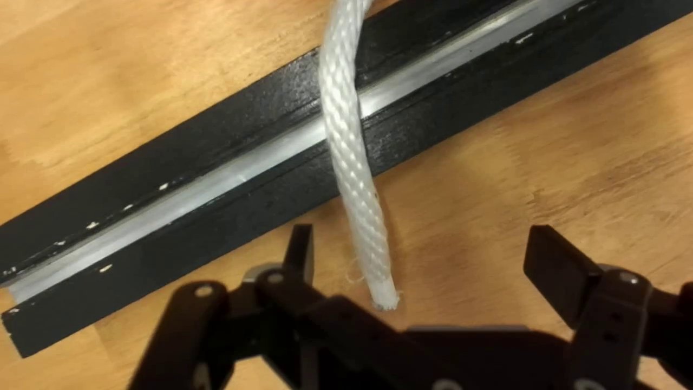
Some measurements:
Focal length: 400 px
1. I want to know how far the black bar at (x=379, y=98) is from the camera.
18.7 cm.
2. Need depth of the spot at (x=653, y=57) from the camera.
22.7 cm.
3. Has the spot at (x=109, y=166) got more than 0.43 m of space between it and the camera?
No.
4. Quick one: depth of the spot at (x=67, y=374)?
27.3 cm.
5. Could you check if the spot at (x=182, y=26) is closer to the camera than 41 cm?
Yes.
